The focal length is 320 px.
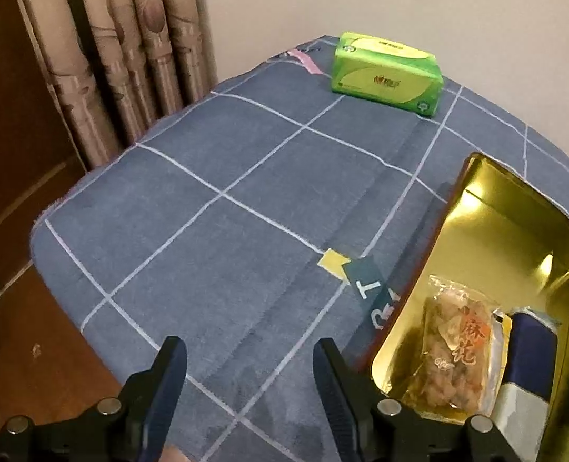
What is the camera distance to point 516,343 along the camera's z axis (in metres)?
0.182

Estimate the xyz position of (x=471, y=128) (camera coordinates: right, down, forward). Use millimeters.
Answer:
(248, -138, 361)

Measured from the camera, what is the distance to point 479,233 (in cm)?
25.6

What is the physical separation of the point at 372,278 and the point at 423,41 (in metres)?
0.447

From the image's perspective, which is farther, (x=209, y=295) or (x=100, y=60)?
(x=100, y=60)

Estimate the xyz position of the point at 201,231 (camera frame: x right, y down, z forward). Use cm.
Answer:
(-6.4, 0.0, 24.3)

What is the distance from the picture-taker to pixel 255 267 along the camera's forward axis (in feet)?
0.742

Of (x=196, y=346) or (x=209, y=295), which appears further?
(x=209, y=295)

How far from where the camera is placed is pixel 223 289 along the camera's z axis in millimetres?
215

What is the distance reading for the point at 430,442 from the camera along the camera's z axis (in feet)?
0.208

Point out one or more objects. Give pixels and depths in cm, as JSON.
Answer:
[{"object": "blue checked tablecloth", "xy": [201, 231], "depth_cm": 24.3}]

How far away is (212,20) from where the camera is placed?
2.188ft

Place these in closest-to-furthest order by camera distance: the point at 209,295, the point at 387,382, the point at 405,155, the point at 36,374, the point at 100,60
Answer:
1. the point at 387,382
2. the point at 209,295
3. the point at 405,155
4. the point at 100,60
5. the point at 36,374

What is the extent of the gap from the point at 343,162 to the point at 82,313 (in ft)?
0.841

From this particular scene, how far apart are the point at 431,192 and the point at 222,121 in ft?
0.732

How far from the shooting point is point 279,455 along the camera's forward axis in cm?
15.2

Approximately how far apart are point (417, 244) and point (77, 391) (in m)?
0.777

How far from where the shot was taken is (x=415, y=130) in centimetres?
34.0
